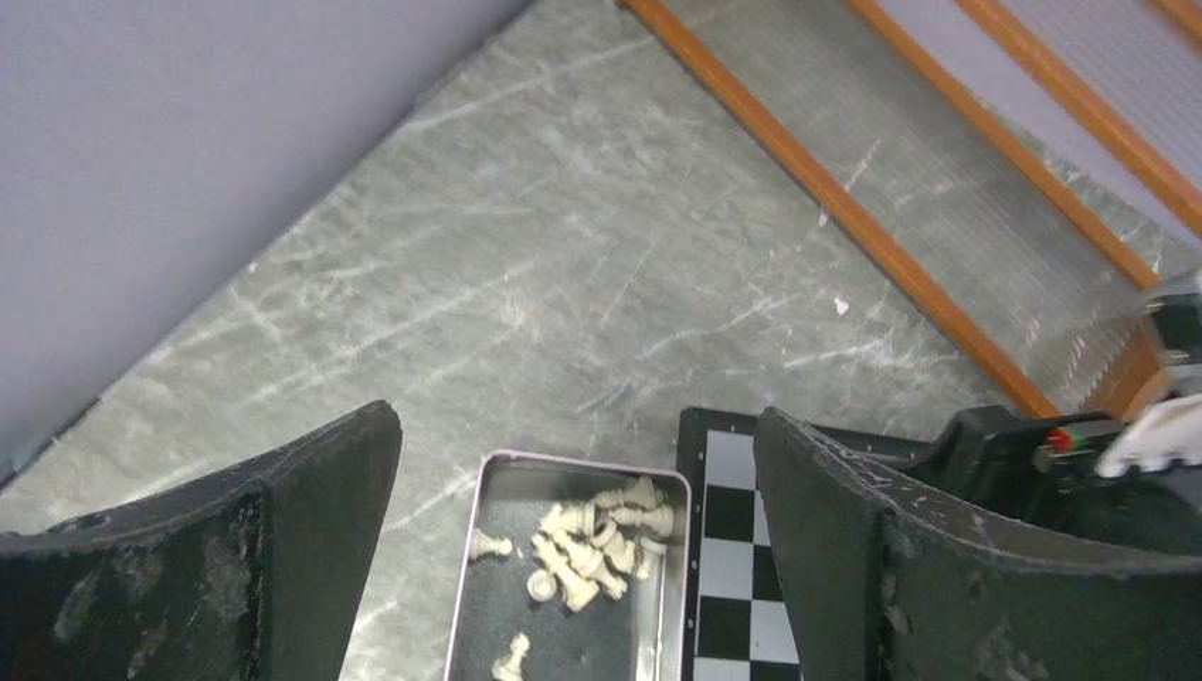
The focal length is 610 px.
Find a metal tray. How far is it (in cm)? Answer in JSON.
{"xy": [611, 641], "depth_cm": 34.4}
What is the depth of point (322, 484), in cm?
10.9
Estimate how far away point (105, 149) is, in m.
0.269
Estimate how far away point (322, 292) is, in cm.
37.6
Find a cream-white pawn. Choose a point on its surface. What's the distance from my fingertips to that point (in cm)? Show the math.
Where the fingertips would meet: at (574, 416), depth ≈ 14.9 cm
Cream-white pawn: at (581, 589), depth ≈ 33.9 cm
Ahead = object depth - fingertip depth = 33.9 - 14.9 = 19.0 cm
Right of the fingertips ≈ -0.4 cm
Down from the fingertips ≈ 11.8 cm
Total distance = √(ahead² + right² + down²) = √(19.0² + (-0.4)² + 11.8²) = 22.4 cm
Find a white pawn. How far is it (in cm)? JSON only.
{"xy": [519, 644], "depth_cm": 33.4}
